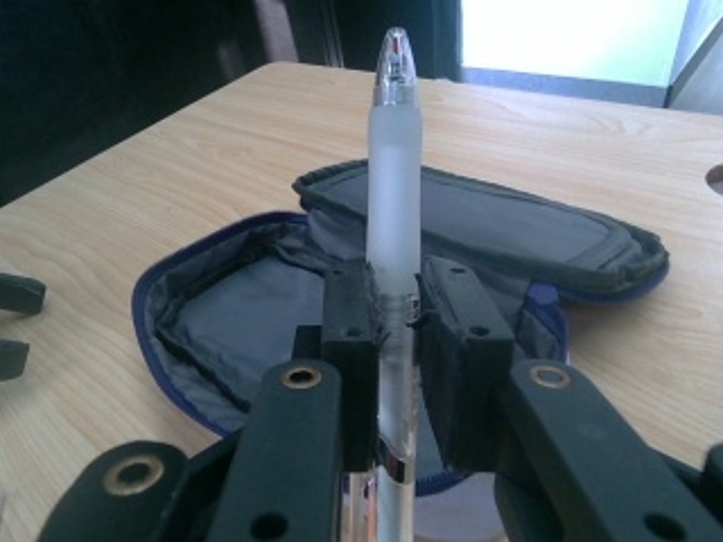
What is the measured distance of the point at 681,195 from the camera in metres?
0.32

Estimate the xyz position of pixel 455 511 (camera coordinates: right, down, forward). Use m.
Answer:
(0.032, 0.081, 0.166)

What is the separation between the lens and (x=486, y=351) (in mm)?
74

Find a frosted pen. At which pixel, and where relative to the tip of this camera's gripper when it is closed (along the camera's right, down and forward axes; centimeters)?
[394, 145], offset (-0.1, -3.1, -1.5)

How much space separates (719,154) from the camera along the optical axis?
34.0 cm

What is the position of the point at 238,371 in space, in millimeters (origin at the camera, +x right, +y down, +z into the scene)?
(-63, 51, 249)

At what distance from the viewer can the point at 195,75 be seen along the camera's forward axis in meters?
1.32

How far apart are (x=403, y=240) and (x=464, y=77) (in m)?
2.04

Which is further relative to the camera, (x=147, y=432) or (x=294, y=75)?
(x=294, y=75)

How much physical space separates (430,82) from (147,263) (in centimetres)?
34.1

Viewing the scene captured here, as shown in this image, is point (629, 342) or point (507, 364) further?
point (629, 342)

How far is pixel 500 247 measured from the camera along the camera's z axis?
23.9 centimetres

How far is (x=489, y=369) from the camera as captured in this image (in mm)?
74

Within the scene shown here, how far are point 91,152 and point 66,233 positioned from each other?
0.91 m

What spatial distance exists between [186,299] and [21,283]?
12.8 centimetres

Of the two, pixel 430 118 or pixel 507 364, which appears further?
pixel 430 118

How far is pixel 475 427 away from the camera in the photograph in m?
0.08

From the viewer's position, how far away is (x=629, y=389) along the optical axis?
0.733 ft
